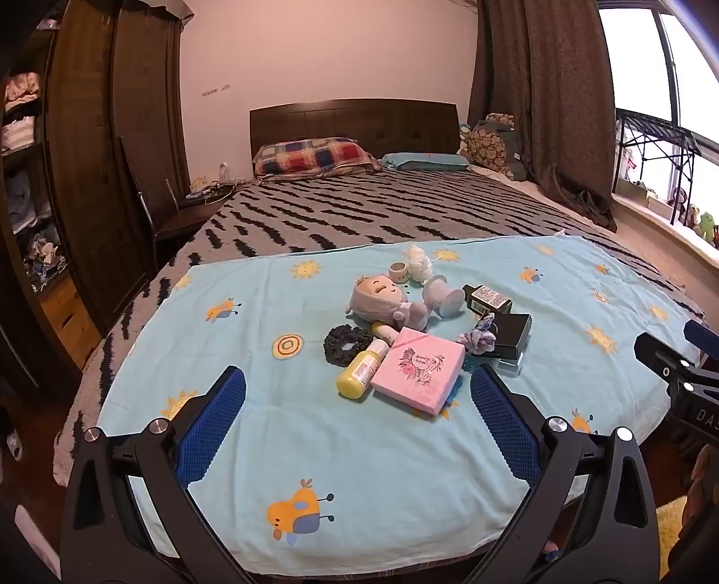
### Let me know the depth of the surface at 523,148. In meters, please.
1.316

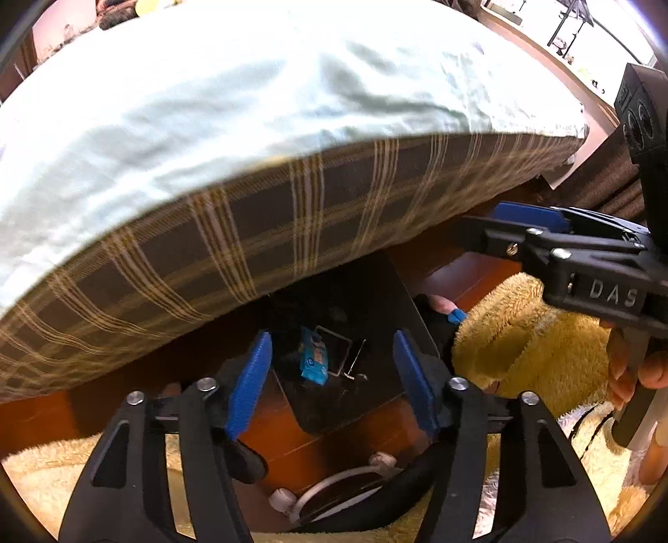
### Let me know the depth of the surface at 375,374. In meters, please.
0.424

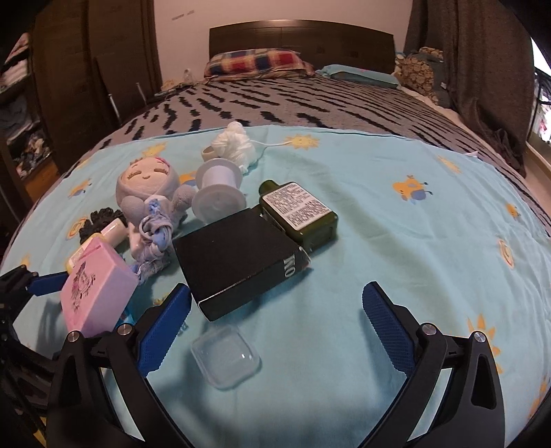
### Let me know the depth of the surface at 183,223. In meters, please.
0.200

